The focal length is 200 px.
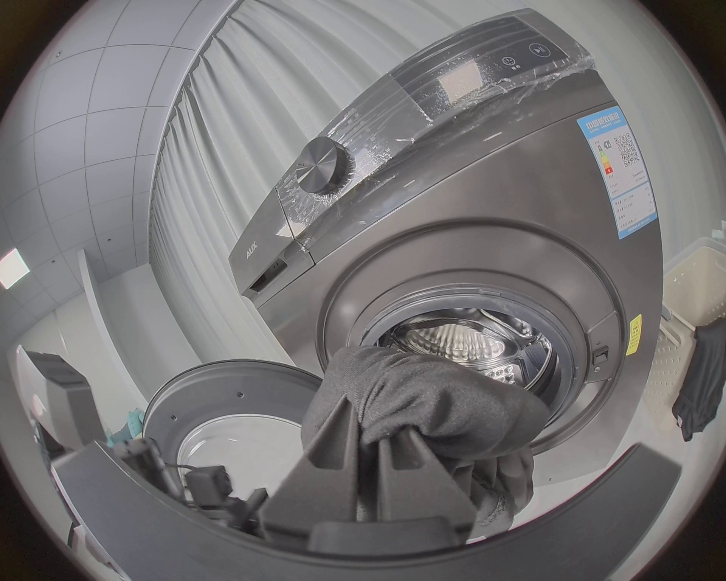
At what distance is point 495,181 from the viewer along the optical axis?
0.432 ft

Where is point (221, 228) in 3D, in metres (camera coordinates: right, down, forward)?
(-0.967, -0.415, 1.115)

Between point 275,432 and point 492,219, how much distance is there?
40.8 cm

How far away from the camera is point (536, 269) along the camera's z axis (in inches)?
5.88

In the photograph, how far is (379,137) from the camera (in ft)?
0.497

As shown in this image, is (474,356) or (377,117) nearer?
(377,117)

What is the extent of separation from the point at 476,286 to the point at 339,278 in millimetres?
158

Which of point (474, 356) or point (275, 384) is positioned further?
point (474, 356)

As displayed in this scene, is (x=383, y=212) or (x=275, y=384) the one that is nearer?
(x=383, y=212)

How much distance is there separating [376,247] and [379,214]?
0.036m

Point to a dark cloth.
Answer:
[703, 378]

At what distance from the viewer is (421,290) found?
0.703 ft

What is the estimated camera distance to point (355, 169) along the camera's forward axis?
171mm

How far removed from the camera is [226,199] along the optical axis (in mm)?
1008

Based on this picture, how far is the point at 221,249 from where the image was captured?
1197 mm

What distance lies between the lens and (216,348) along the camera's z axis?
198.2 cm

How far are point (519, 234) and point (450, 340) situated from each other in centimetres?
45.9

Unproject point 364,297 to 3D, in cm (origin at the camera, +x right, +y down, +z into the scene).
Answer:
(0.0, 1.0, 25.2)
